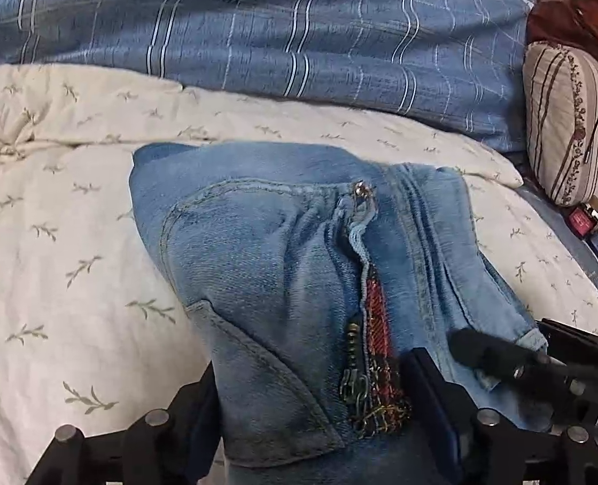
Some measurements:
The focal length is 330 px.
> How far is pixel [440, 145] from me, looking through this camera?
38.9 cm.
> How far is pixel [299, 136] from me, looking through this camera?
30.6 cm.
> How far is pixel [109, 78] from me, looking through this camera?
26.8 cm.
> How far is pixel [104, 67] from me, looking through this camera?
26.5 cm.
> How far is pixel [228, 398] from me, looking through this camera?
8.9 cm.
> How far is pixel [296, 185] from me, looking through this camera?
14.3 cm.
